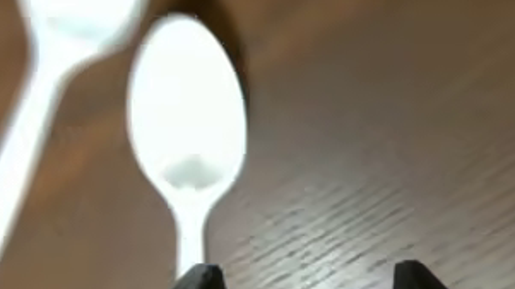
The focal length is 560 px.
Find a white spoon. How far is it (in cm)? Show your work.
Position in the image: (190, 123)
Edge pixels: (137, 158), (246, 122)
Size in the image = √((246 - 137)² + (158 - 122)²) = 115 px
Real size ≈ 4.1 cm
Depth = focal length · real size / size in the image = 560 · 4.1 / 115 = 20.0 cm
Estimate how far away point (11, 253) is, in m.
0.203
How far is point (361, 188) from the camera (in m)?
0.188
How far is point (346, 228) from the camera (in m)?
0.191
